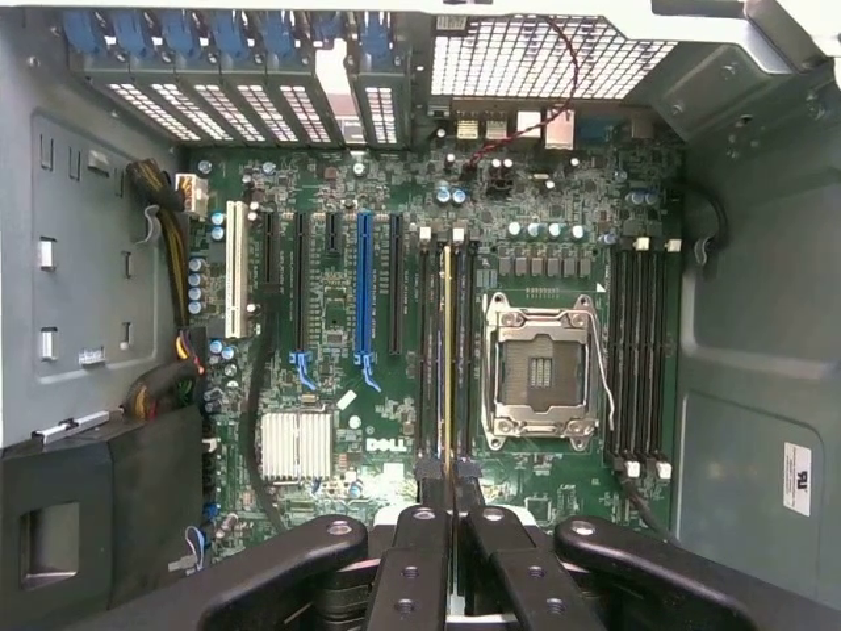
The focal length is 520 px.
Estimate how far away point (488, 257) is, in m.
0.337
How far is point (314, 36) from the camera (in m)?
0.217
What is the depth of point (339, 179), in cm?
33.6
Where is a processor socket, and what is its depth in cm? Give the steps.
Location: (539, 381)
Endpoints: (539, 308), (539, 437)
Apparent size = 437 - 308 = 129 px
True size ≈ 8.4 cm
Depth = focal length × true size / apparent size = 520 × 8.4 / 129 = 33.9 cm
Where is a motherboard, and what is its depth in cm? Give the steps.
Location: (477, 312)
Endpoints: (208, 353), (677, 325)
Apparent size = √((677 - 208)² + (353 - 325)²) = 470 px
True size ≈ 30.7 cm
Depth = focal length × true size / apparent size = 520 × 30.7 / 470 = 34.0 cm
